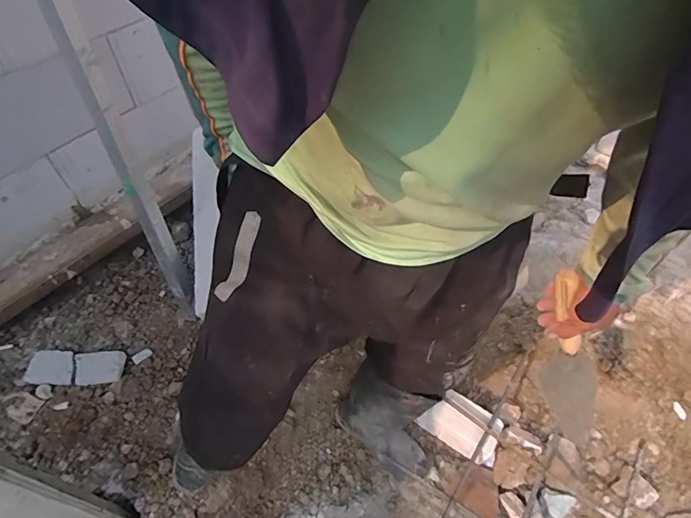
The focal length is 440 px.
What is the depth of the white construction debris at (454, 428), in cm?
113.5
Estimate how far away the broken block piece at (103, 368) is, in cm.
105.3
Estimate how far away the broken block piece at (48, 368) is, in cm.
104.5
